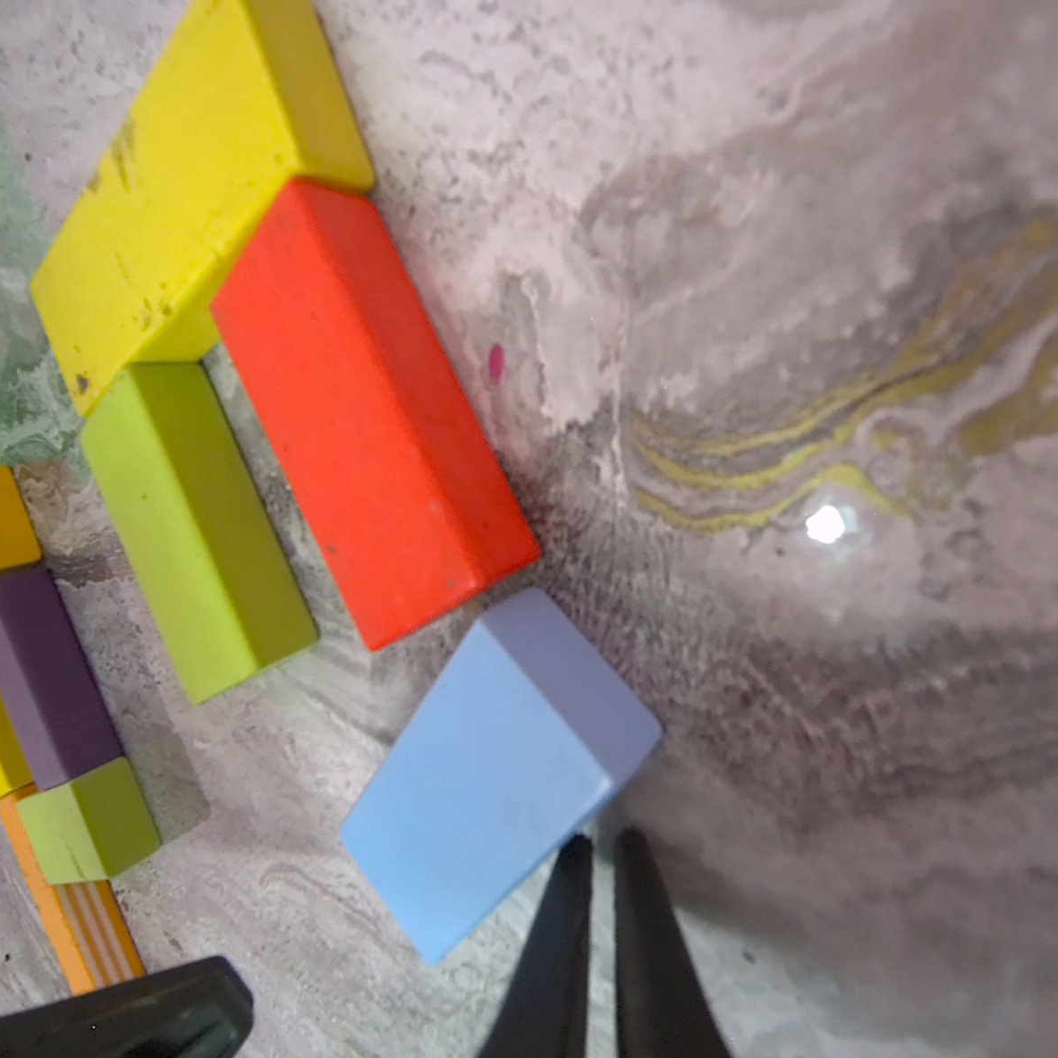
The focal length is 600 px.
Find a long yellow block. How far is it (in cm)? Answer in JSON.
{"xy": [184, 186], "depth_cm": 9.5}
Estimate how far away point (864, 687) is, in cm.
7.4
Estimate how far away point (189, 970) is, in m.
0.117
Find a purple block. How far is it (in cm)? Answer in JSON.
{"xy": [39, 678], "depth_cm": 18.0}
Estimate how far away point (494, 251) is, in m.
0.087
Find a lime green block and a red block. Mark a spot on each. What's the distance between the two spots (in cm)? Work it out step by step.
Lime green block: at (194, 529), depth ≈ 11.5 cm
Red block: at (359, 407), depth ≈ 8.5 cm
Offset across the image ≈ 4.6 cm
Depth offset = 11.5 - 8.5 = 3.0 cm
Distance = √(offset across the image² + depth offset²) = √(4.6² + 3.0²) = 5.5 cm
